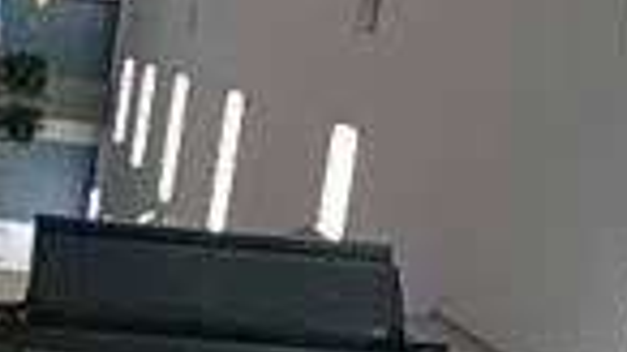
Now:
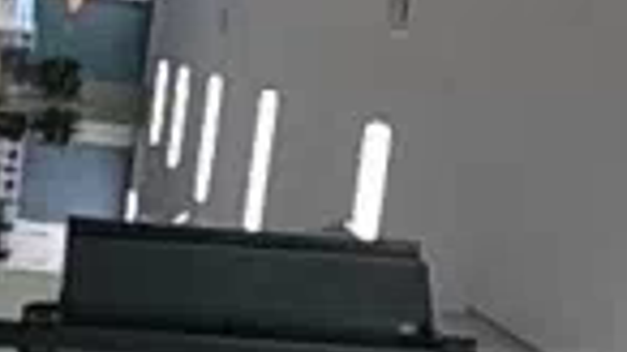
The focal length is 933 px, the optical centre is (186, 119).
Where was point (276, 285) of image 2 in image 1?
[249, 288]
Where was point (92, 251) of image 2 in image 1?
[60, 250]
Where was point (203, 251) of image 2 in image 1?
[174, 251]
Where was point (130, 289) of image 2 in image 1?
[98, 290]
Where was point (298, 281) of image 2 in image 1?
[271, 284]
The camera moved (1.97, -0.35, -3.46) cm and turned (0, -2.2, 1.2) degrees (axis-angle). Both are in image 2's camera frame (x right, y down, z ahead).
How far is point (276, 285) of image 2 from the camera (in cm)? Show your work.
Same point in image 1: (249, 288)
Lens distortion: small
Without the rotation = (249, 288) rotated by (0, 2.2, -1.2) degrees = (289, 287)
Parallax in x = 289 − 276 = 13 px
Pixels from centre = 289 − 186 = 103 px
Depth = (focal length × move right − pixels from centre × move ahead) / parallax = (933 × 1.97 − 103 × (-3.46)) / 13 = (1838.01 − (-356.38)) / 13 = 2194.39 / 13 = 168.8 cm
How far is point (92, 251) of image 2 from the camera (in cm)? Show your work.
Same point in image 1: (60, 250)
Lens distortion: small
Without the rotation = (60, 250) rotated by (0, 2.2, -1.2) degrees = (99, 252)
Parallax in x = 99 − 92 = 7 px, too small to triangulate
Depth by eye ≈ 167.3 cm
